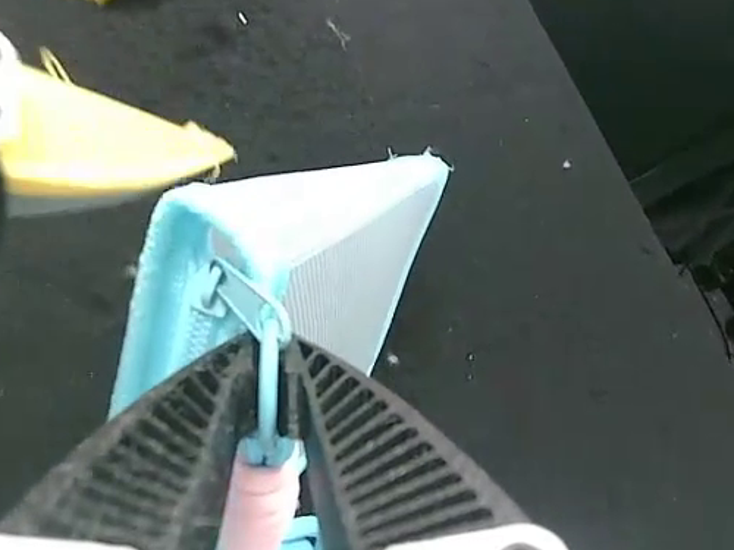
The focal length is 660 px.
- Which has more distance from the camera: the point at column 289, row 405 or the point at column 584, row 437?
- The point at column 584, row 437.
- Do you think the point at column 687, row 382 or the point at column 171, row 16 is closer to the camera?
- The point at column 171, row 16.
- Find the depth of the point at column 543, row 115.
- Approx. 436 mm.
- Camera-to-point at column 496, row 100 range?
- Approx. 423 mm.
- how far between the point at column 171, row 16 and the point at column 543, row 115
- Approx. 241 mm.
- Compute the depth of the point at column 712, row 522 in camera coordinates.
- Approx. 384 mm.
